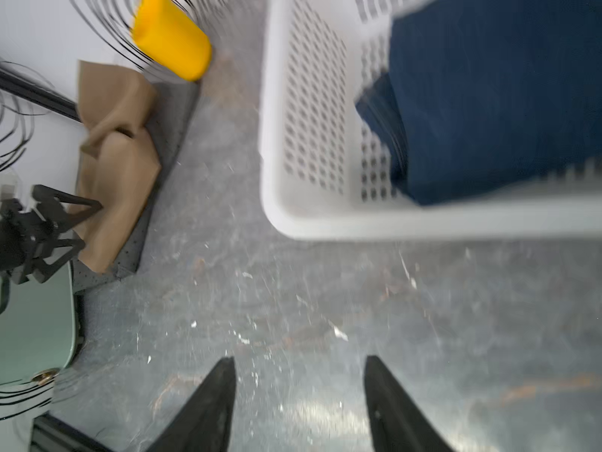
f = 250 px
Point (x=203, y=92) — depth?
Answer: 45.3 cm.
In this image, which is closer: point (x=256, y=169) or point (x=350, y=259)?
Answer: Point (x=350, y=259).
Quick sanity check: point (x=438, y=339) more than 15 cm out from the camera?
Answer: Yes.
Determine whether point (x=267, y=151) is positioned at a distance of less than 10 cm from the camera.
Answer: No.
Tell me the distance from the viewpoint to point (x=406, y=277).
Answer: 23.0 cm.
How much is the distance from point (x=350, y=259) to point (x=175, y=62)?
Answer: 42.2 cm.
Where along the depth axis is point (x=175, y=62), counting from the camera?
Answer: 42.4 cm.
